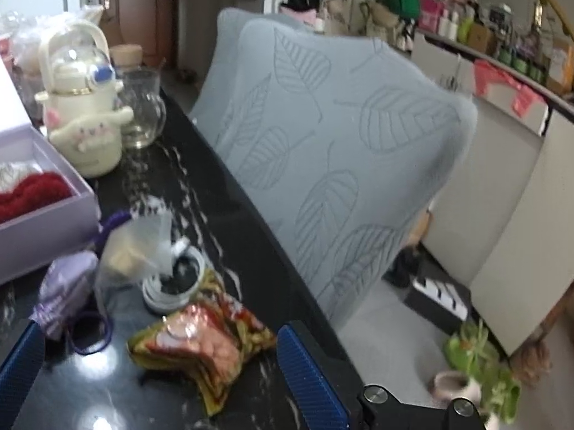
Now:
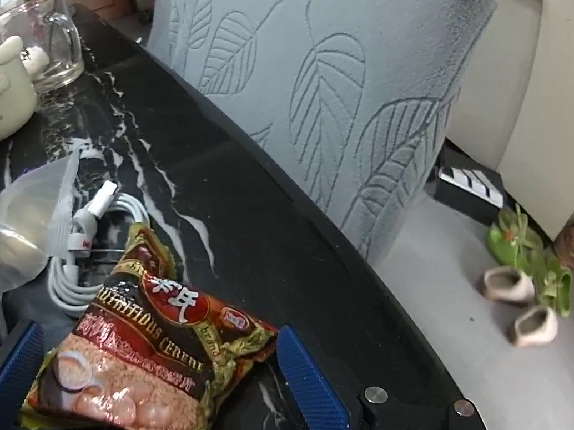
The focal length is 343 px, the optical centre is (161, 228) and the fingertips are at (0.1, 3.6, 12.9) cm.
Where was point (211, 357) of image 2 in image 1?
[242, 339]
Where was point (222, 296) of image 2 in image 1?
[251, 311]
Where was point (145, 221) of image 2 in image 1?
[205, 266]
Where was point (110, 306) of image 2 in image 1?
[204, 302]
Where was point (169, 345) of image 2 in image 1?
[226, 327]
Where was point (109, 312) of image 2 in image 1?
[203, 305]
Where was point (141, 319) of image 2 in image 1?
[218, 311]
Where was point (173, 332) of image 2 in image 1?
[228, 322]
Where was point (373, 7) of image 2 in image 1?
[373, 160]
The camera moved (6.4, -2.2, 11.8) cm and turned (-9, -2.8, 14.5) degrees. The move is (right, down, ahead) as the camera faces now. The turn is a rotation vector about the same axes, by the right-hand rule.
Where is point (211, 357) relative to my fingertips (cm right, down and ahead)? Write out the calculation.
In image 1: (242, 339)
Lens distortion: small
Corrected for the turn = (242, 339) rotated by (9, 2.8, -14.5) degrees = (275, 258)
Disparity in y = 258 - 357 = -99 px
Pixels from centre = 258 - 228 = 30 px
Depth = (focal length * move down - pixels from centre * move ahead) / disparity = (343 * (-2.2) - 30 * 11.8) / (-99) = (-754.6 - 354) / (-99) = -1108.6 / (-99) = 11.2 cm
Right of the camera: about 1.8 cm
Down from the camera: about 4.5 cm
From the fingertips = (right, down, depth) - fingertips = (1.8, 4.5, 11.2) - (0.1, 3.6, 12.9) = (1.7, 0.9, -1.7) cm
Would the fingertips close on that exact spot? yes
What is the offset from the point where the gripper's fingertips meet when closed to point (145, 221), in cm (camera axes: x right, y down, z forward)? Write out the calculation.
In image 1: (205, 266)
Lens distortion: small
Corrected for the turn = (205, 266) rotated by (9, 2.8, -14.5) degrees = (223, 198)
Disparity in x = 223 - 145 = 78 px
Pixels from centre = 223 - 161 = 62 px
Depth = (focal length * move right - pixels from centre * move ahead) / disparity = (343 * 6.4 - 62 * 11.8) / 78 = (2195.2 - 731.6) / 78 = 1463.6 / 78 = 18.8 cm
Right of the camera = (x - centre x) * depth / focal length = (145 - 161) * 18.8 / 343 = -0.9 cm
Down from the camera = (y - centre y) * depth / focal length = (221 - 228) * 18.8 / 343 = -0.4 cm
From the fingertips = (right, down, depth) - fingertips = (-0.9, -0.4, 18.8) - (0.1, 3.6, 12.9) = (-1.0, -4.0, 5.9) cm
Would the fingertips close on that exact spot? no
